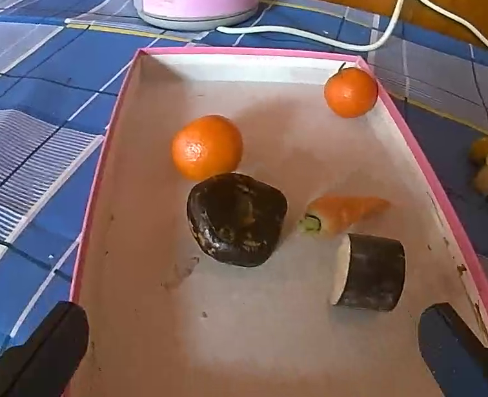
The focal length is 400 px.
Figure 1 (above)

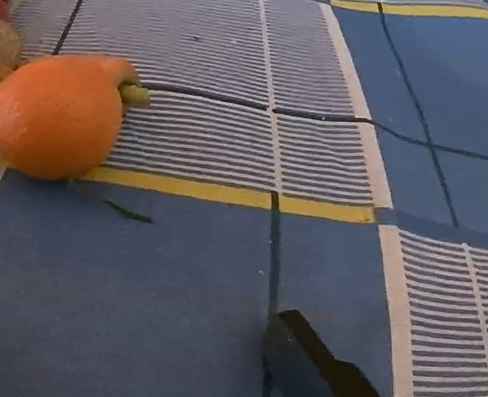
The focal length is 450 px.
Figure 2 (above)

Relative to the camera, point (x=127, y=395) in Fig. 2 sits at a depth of 10.2 centimetres.
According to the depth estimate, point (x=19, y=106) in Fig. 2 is 11.2 centimetres from the camera.
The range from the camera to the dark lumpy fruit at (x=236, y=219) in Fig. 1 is 18.4 centimetres.
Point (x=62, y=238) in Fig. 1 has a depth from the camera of 19.9 centimetres.
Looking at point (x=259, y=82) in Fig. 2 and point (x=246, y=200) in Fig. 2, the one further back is point (x=259, y=82) in Fig. 2.
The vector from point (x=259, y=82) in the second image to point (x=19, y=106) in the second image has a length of 10.6 centimetres.
